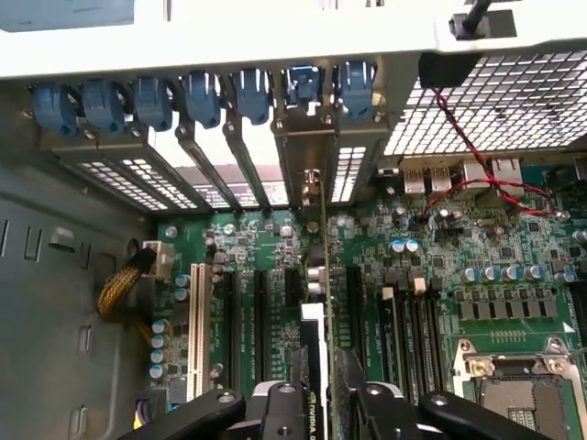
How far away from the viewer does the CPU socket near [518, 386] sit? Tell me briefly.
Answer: The depth is 21.9 cm.
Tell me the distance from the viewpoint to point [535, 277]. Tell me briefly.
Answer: Looks like 22.7 cm.
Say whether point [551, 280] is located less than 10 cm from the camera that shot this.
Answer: Nope.
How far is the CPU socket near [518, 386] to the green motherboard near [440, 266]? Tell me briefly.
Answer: ~8.5 cm
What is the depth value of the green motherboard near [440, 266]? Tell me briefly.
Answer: Roughly 24.0 cm.
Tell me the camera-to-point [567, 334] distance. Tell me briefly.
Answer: Roughly 22.6 cm.
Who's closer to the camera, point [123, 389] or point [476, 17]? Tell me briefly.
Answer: Should be point [476, 17].
